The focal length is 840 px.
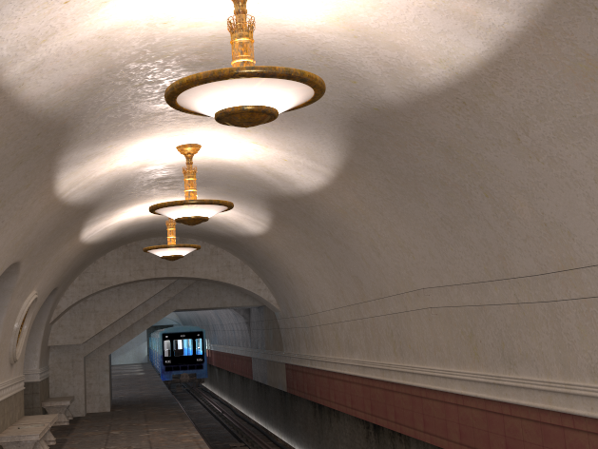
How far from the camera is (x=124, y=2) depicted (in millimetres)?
5203

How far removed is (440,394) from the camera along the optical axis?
1029 cm

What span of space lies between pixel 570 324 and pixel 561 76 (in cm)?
254

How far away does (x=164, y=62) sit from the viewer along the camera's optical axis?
6676mm

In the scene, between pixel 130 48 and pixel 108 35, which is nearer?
pixel 108 35

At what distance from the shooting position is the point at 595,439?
696 centimetres

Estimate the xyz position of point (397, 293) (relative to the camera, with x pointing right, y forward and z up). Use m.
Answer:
(1.28, 11.13, -0.89)

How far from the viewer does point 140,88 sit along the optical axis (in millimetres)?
7228

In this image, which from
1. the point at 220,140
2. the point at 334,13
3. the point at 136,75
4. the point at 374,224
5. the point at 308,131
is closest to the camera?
the point at 334,13

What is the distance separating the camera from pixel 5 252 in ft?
31.9

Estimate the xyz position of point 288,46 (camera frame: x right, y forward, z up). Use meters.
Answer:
(-0.08, 6.53, 1.39)

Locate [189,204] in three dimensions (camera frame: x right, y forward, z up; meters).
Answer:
(-1.24, 9.49, 0.22)

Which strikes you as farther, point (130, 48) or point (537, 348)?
point (537, 348)

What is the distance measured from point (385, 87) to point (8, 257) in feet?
18.0

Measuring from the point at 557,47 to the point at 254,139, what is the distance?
4.91 m

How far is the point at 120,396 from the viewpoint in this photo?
2610 centimetres

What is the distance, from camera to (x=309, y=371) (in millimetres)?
17679

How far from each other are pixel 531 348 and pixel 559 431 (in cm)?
75

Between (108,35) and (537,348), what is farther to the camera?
(537,348)

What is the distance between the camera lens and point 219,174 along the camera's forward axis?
1177 centimetres

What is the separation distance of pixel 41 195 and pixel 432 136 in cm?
439

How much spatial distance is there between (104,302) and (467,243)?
42.8 ft

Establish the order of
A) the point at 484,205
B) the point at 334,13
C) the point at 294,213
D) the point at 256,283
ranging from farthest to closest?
the point at 256,283 > the point at 294,213 > the point at 484,205 > the point at 334,13
